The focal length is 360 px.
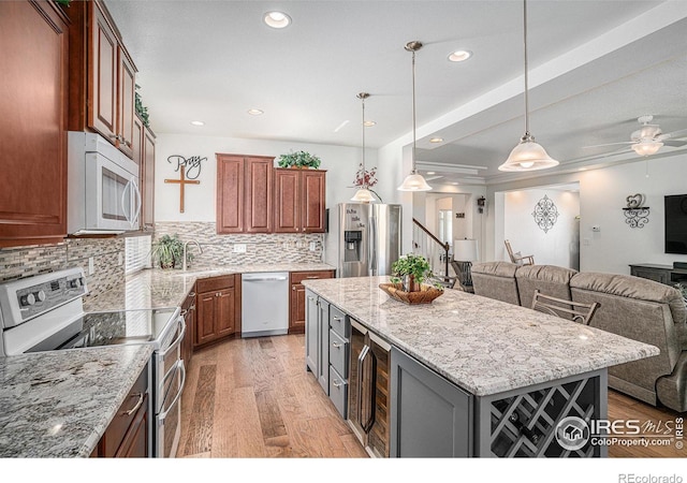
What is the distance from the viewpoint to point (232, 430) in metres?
2.44

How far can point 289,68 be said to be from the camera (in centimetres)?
279

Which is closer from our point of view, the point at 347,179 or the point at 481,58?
the point at 481,58

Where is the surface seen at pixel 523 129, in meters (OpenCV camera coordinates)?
(2.32, -1.45, 4.66)

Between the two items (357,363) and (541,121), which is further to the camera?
(541,121)

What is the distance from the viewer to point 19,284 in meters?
1.48

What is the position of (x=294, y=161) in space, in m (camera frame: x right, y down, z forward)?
(-0.65, -1.06, 4.79)

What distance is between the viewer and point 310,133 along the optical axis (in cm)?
468

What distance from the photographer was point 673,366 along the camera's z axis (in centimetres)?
256

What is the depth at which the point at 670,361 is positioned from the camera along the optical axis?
100 inches

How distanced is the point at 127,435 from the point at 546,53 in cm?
321

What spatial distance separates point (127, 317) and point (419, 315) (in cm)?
166

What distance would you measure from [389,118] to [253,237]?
7.88 ft

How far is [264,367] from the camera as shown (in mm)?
3527

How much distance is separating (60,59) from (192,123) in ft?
9.75

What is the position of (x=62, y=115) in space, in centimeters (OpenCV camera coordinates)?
(-115, -52, 148)

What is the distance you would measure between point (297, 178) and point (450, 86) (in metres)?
2.31

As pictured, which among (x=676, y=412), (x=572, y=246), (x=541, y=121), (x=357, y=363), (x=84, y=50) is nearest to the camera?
(x=84, y=50)

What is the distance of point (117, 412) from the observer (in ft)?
3.83

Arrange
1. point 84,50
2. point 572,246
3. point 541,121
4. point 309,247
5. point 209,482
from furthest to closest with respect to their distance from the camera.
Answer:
1. point 572,246
2. point 309,247
3. point 541,121
4. point 84,50
5. point 209,482

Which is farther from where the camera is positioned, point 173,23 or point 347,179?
point 347,179

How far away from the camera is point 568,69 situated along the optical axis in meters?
2.52

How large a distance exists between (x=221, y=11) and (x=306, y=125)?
221 centimetres
